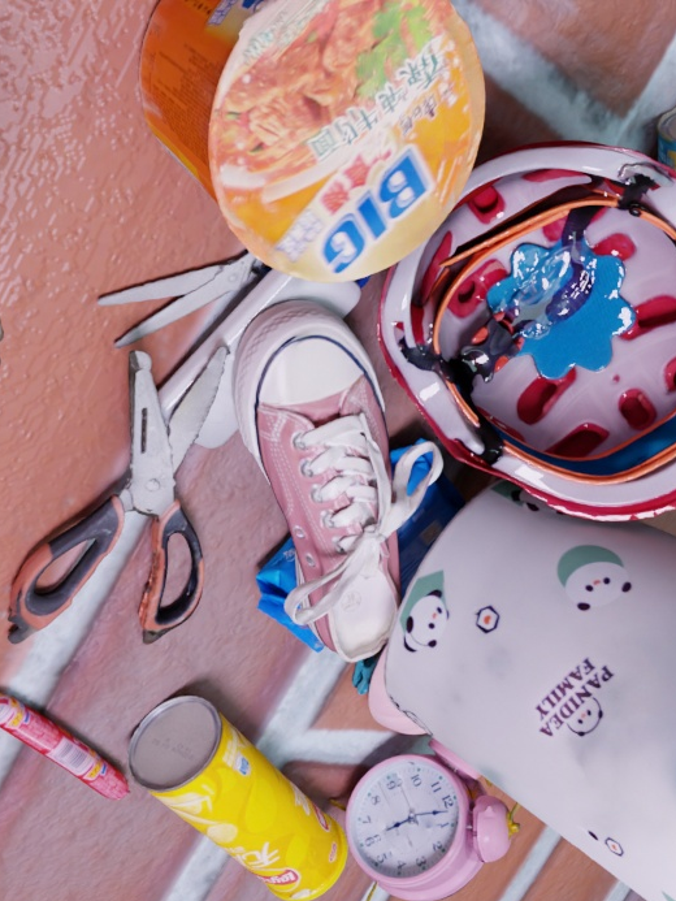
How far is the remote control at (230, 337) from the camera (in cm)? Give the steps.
Edges: (349, 283), (196, 444)
Actual span parallel to the image plane ≈ 12.9 cm
Apparent span = sqrt((349 - 196)^2 + (444 - 283)^2) = 222 px
Focal length ≈ 1190 px
Distance = focal length * actual span / apparent span = 1190 * 12.9 / 222 = 69.1 cm
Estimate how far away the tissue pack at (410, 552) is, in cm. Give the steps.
Edges: (277, 622), (450, 479)
Actual span parallel to the image plane ≈ 15.5 cm
Apparent span = sqrt((450 - 277)^2 + (622 - 479)^2) = 224 px
Distance = focal length * actual span / apparent span = 1190 * 15.5 / 224 = 82.3 cm
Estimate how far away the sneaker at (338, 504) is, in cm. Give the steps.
Edges: (290, 299), (376, 654)
Actual span parallel to the image plane ≈ 21.6 cm
Apparent span = sqrt((376 - 290)^2 + (654 - 299)^2) = 365 px
Distance = focal length * actual span / apparent span = 1190 * 21.6 / 365 = 70.4 cm
